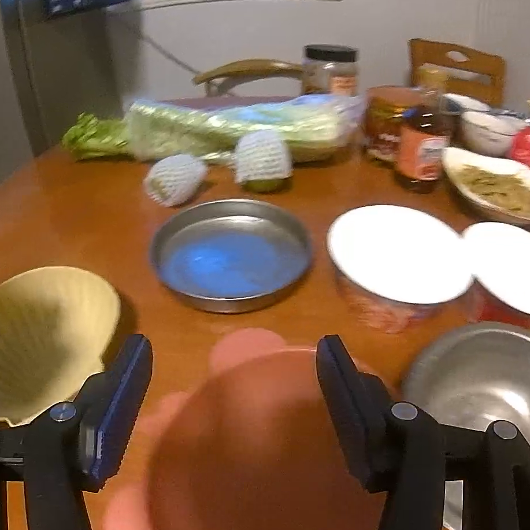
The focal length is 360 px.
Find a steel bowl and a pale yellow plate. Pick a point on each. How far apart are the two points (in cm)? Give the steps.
Steel bowl: at (226, 256), depth ≈ 31.8 cm
Pale yellow plate: at (27, 347), depth ≈ 23.2 cm
Offset across the image ≈ 16.6 cm
Depth offset = 31.8 - 23.2 = 8.6 cm
Total distance = √(offset across the image² + depth offset²) = √(16.6² + 8.6²) = 18.7 cm
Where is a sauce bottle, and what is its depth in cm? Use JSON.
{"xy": [425, 133], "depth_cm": 34.9}
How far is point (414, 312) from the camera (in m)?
0.217
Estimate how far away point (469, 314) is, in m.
0.238
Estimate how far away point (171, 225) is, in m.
0.333
